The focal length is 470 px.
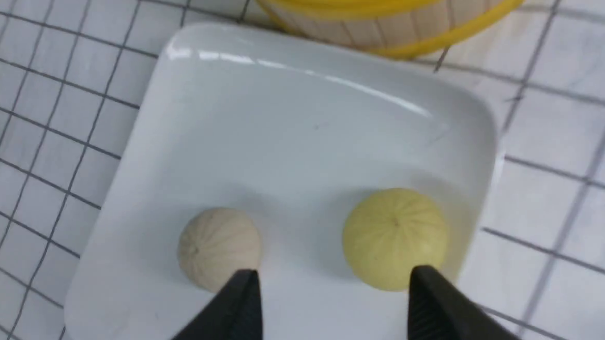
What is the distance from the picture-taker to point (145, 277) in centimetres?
35.2

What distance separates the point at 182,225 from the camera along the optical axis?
34.4cm

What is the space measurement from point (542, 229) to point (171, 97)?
26.6 centimetres

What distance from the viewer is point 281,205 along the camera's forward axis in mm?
314

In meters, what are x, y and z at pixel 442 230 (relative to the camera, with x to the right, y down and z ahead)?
(0.075, 0.032, 0.247)

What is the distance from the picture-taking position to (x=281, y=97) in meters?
0.32

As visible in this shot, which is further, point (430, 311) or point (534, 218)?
point (534, 218)

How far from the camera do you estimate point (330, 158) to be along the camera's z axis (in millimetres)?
304

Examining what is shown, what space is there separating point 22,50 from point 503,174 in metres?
0.46

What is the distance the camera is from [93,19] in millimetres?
433

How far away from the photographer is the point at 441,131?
10.79 inches

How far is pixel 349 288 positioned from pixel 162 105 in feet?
0.64

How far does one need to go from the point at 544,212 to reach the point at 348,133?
123 mm

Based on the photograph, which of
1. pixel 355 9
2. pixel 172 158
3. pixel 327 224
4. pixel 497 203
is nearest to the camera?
pixel 355 9

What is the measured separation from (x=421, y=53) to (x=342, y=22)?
0.06m

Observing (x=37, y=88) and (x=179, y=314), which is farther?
(x=37, y=88)

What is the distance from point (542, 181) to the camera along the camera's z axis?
26.4cm

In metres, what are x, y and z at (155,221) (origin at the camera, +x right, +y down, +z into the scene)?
(-0.110, 0.039, 0.356)

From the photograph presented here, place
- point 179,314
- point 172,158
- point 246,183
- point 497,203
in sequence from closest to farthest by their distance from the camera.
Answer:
point 179,314, point 497,203, point 246,183, point 172,158

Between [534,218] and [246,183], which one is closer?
[534,218]

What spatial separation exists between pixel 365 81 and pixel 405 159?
0.177 feet

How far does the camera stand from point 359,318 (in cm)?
28.4

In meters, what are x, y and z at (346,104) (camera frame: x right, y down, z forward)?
(0.028, -0.042, 0.299)
